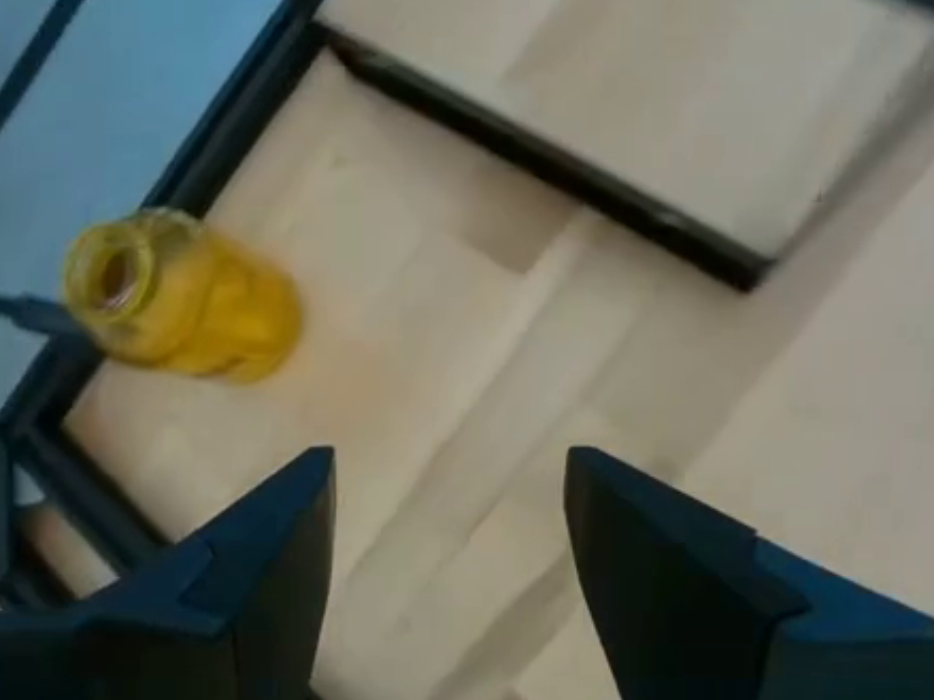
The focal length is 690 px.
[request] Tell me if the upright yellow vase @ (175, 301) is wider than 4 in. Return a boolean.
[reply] False
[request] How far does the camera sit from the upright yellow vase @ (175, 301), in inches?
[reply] 9.4 in.
